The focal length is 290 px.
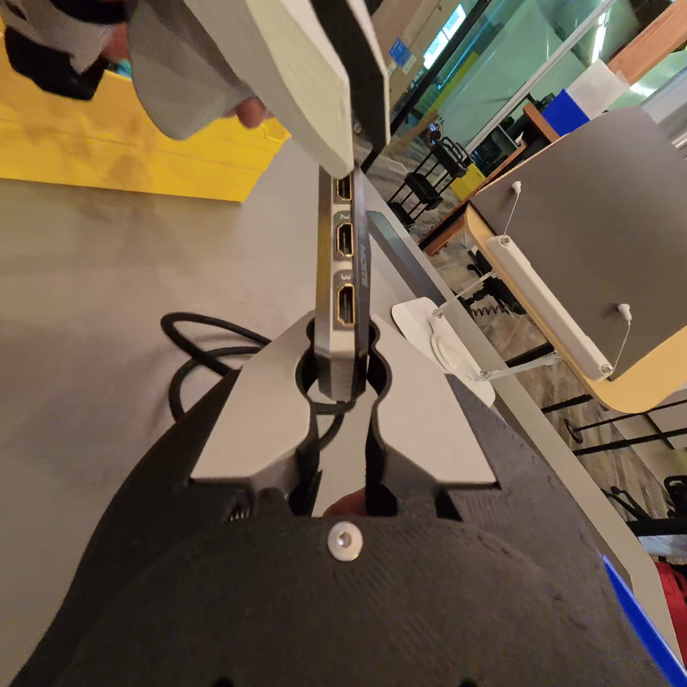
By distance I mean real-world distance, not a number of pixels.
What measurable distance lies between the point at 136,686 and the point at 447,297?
680 millimetres

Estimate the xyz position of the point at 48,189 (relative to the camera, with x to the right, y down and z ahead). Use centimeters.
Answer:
(-23.4, -12.2, 22.9)

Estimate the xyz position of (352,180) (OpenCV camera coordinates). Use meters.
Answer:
(0.004, -0.063, 0.111)

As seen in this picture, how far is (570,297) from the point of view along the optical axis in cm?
35.7

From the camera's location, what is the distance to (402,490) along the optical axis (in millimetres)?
72

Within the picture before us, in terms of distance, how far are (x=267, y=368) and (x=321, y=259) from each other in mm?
42

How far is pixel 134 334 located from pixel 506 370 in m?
0.483

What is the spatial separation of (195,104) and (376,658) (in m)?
0.129

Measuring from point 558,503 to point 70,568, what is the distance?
0.213 meters

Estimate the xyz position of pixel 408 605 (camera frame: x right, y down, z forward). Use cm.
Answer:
(1.0, 3.9, 4.3)

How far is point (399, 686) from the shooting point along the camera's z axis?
36 millimetres

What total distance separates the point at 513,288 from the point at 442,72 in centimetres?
551.9

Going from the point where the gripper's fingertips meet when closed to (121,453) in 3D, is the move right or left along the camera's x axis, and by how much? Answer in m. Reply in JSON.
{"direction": "left", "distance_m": 0.136}

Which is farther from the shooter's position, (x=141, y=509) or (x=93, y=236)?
(x=93, y=236)

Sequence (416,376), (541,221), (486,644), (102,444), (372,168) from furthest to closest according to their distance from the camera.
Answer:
(372,168)
(541,221)
(102,444)
(416,376)
(486,644)

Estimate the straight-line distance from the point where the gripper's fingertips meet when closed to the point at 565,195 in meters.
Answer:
0.411

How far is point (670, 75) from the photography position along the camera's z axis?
2598 millimetres

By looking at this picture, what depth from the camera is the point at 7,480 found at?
14.5 cm

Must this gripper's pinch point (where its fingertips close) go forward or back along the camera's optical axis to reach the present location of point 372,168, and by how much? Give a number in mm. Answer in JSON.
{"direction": "forward", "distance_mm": 2974}

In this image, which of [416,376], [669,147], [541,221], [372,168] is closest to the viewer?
[416,376]

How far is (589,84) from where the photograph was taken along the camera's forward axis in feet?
3.877

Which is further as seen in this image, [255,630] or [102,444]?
[102,444]

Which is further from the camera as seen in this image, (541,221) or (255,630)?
(541,221)

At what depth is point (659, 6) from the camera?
287.1cm

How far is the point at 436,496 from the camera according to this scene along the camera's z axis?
0.063m

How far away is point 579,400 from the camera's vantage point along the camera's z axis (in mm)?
1388

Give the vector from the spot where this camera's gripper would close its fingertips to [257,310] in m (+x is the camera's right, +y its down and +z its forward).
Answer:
(-0.089, -0.020, 0.144)
